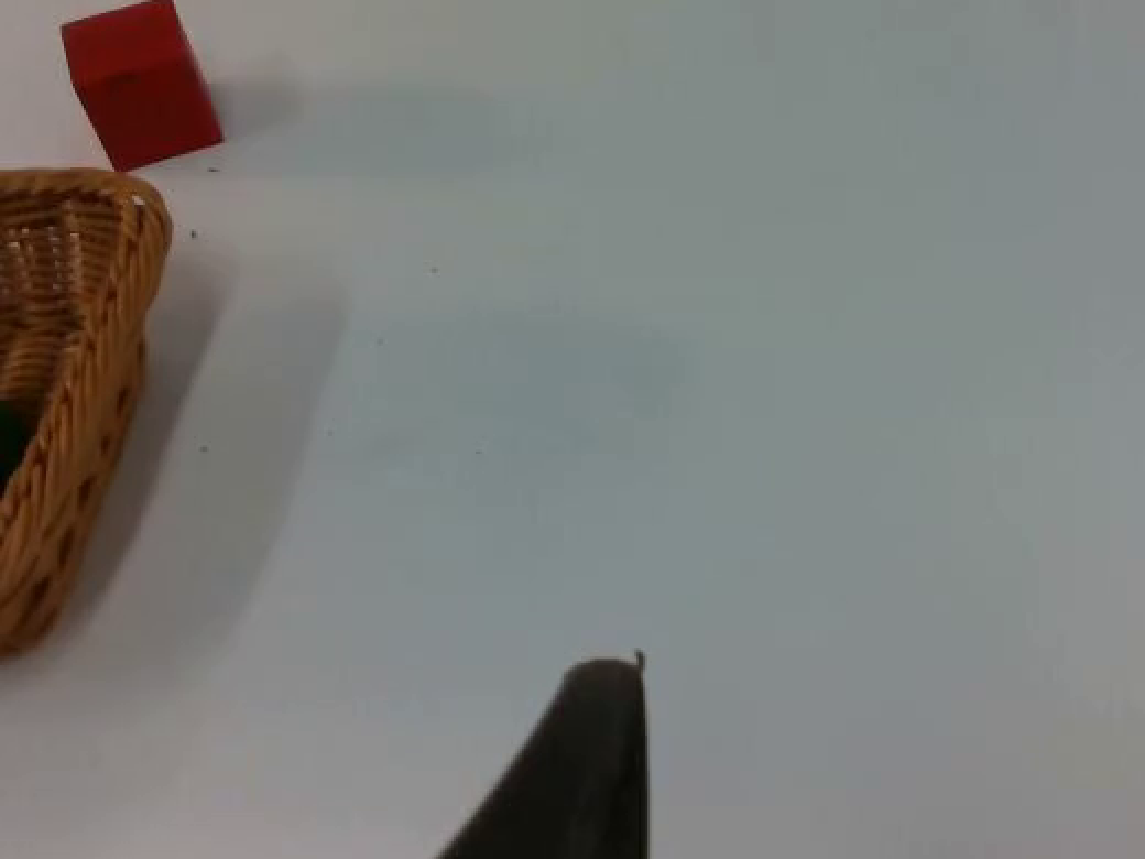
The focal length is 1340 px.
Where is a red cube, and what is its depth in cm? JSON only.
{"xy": [144, 82], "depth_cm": 57.5}
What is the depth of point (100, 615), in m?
0.454
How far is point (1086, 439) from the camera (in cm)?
48.2
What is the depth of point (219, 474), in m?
0.491
